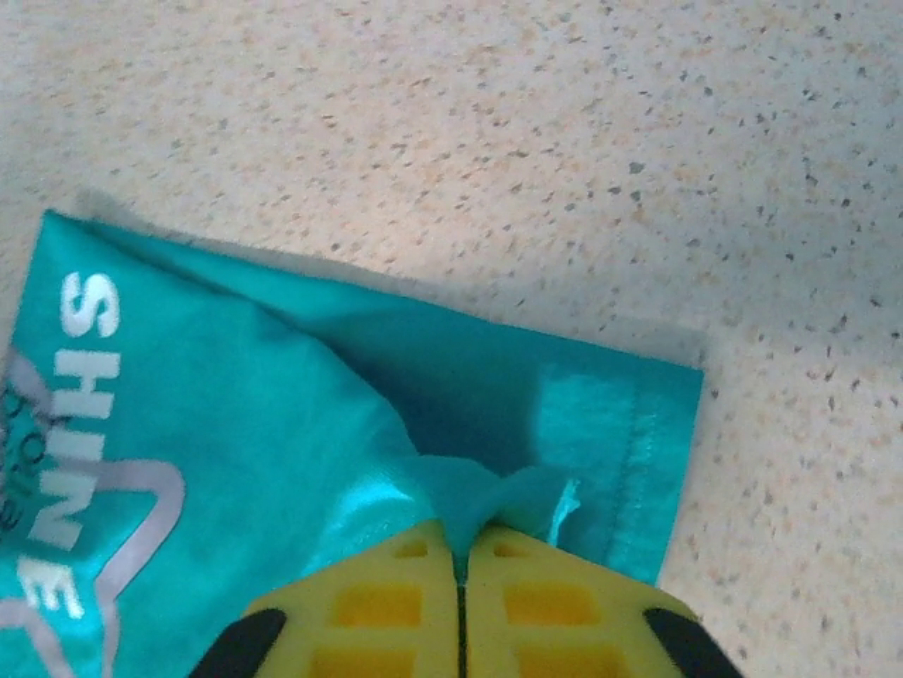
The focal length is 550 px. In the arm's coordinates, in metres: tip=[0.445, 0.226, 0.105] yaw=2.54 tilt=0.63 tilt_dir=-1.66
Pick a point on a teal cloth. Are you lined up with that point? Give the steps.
Teal cloth: at (223, 424)
Spot straight below the gripper: (549, 478)
Error right in the image ≈ -0.121 m
Error up in the image ≈ 0.015 m
Image right, in the arm's axes = (cos(yaw), sin(yaw)) = (cos(2.54), sin(2.54)) = (-0.824, 0.566)
Image up, in the arm's axes = (-sin(yaw), cos(yaw)) = (-0.566, -0.824)
Move = error right × image right + error up × image up = -0.121 × (-0.824, 0.566) + 0.015 × (-0.566, -0.824) = (0.091, -0.081) m
Target = tip + move = (0.445, 0.226) + (0.091, -0.081) = (0.536, 0.145) m
Distance to move = √(0.091² + (-0.081)²) = 0.122 m
Lined up (within 0.02 m)? 0.122 ≥ 0.02, so no
